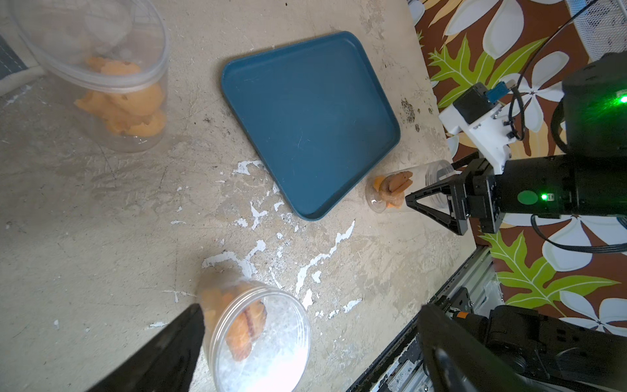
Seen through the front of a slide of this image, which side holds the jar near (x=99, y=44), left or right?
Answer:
left
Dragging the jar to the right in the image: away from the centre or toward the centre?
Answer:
toward the centre
